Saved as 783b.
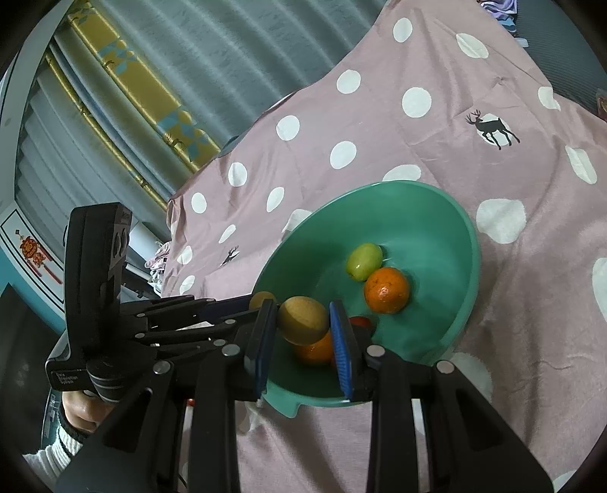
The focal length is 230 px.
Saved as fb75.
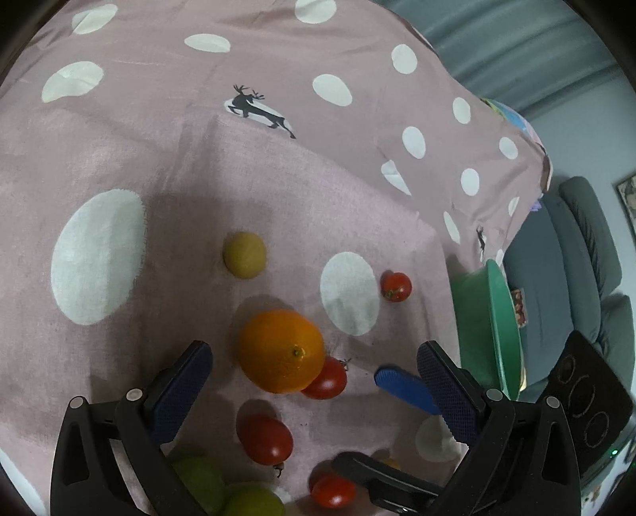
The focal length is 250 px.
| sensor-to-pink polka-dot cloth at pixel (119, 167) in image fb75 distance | 3.8 inches. |
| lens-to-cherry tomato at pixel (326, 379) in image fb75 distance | 5.3 inches. |
